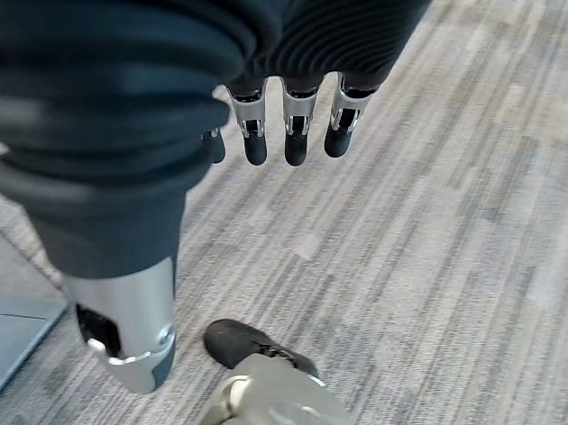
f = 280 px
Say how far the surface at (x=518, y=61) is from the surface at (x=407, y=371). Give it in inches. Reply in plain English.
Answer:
Measured in 3D, the distance from the surface at (x=518, y=61) to the surface at (x=407, y=371) is 27.6 in.
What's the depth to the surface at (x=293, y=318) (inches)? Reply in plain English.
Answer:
The estimated depth of the surface at (x=293, y=318) from the camera is 18.3 in.
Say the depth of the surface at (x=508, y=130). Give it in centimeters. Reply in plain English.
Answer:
The estimated depth of the surface at (x=508, y=130) from the camera is 60.0 cm.
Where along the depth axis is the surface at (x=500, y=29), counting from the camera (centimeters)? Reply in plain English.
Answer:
From where the picture was taken, the surface at (x=500, y=29) is about 70.5 cm away.
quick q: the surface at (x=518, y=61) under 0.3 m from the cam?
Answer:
no
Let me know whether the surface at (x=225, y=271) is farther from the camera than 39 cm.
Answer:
yes
